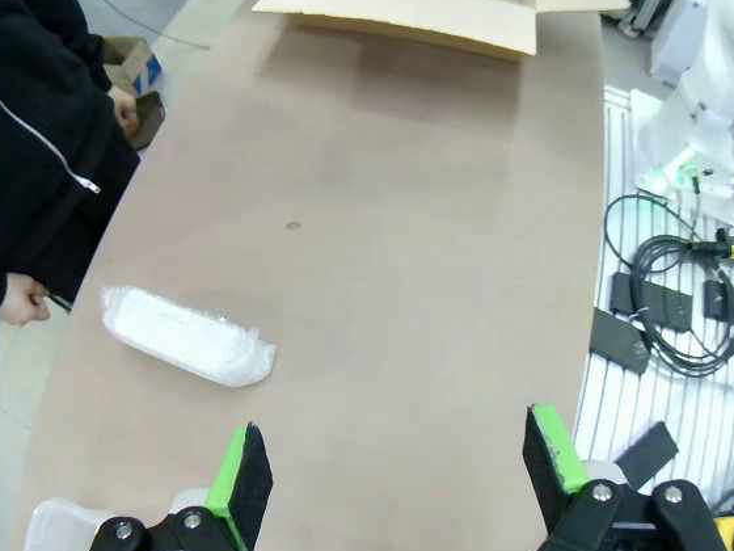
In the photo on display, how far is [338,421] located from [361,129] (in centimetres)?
35.7

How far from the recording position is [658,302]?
0.635 m

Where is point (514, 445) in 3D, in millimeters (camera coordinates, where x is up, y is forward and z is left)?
(-174, 452, -152)

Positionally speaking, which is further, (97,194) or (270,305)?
(97,194)

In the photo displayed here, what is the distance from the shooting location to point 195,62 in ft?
6.087

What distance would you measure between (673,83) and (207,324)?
7.170ft

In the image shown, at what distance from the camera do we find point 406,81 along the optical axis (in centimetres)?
61.5

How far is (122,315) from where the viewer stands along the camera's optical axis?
42.6 cm

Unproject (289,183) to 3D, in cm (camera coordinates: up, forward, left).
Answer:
(11.2, 56.1, 9.4)

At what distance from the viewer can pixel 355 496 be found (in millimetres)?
438

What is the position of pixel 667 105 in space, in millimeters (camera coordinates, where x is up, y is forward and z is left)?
(294, 660, -511)

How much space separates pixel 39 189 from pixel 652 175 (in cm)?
95.7

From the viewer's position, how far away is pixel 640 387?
23.86 inches

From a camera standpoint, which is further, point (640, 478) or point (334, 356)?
point (640, 478)

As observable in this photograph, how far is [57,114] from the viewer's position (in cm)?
51.6

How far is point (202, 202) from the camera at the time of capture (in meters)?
0.556

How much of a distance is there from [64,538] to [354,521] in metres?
0.298

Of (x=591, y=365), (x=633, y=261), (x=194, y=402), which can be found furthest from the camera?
(x=633, y=261)

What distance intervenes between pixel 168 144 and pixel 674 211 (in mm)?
812

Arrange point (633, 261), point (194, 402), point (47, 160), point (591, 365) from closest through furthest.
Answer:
point (194, 402) → point (47, 160) → point (591, 365) → point (633, 261)

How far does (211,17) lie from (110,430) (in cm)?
210.2

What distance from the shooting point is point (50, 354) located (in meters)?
1.328

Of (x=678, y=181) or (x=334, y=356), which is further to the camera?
(x=678, y=181)
